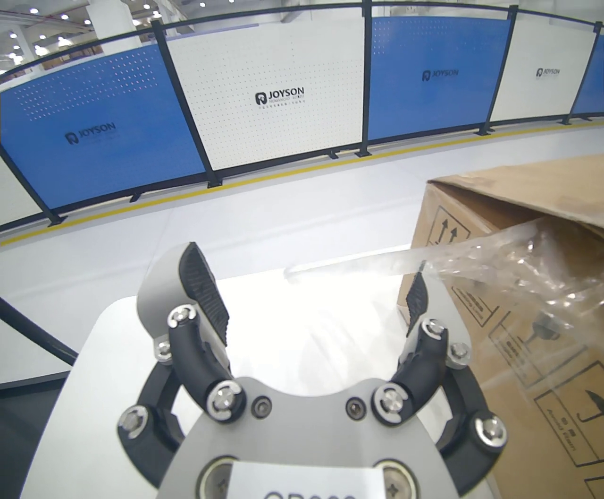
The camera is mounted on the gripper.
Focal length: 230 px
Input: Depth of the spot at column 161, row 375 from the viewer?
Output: I'd estimate 76 mm.
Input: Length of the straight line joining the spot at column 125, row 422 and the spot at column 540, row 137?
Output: Roughly 3598 mm.
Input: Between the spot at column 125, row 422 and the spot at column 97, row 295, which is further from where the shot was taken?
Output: It would be the spot at column 97, row 295.
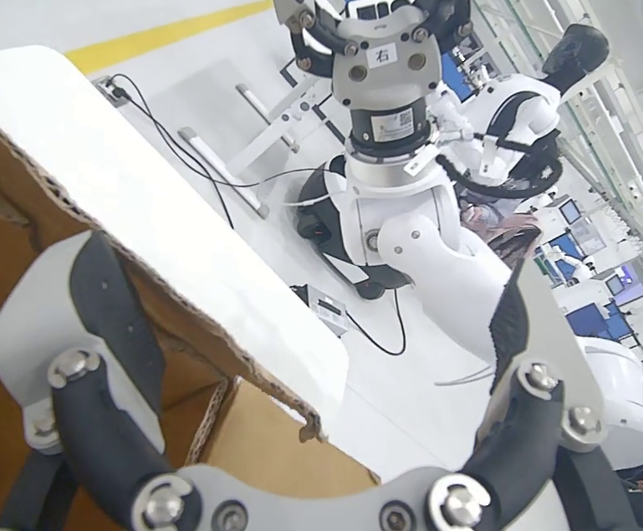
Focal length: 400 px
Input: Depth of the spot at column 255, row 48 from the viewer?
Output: I'd estimate 2632 mm.
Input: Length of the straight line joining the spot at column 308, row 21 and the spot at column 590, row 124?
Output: Roughly 8446 mm.
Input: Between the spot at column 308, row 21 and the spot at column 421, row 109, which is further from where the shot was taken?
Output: It would be the spot at column 421, row 109.
